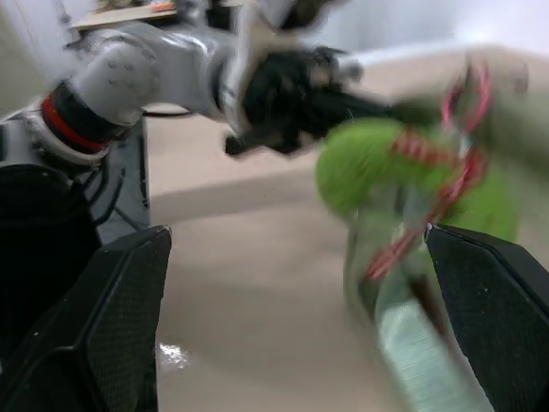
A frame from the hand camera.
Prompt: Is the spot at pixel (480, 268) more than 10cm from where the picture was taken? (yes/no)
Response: No

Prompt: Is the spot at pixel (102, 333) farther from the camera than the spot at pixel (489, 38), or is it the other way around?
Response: spot at pixel (489, 38)

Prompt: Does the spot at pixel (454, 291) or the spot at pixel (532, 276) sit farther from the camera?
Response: spot at pixel (454, 291)

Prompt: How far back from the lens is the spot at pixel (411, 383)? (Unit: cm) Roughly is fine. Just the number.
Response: 22

